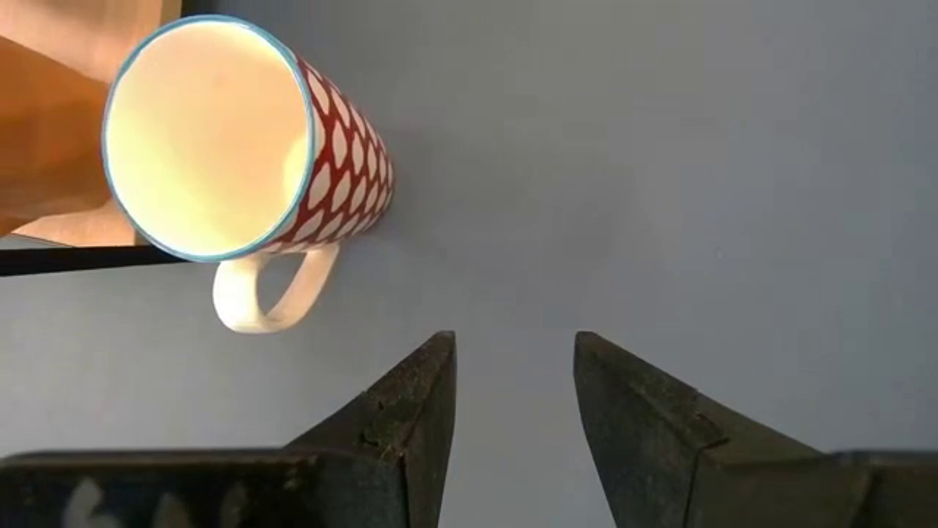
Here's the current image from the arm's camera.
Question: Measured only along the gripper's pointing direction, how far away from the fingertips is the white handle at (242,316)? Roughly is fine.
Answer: The white handle at (242,316) is 6cm ahead.

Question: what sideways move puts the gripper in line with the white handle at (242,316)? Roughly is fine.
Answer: About 9cm to the left.

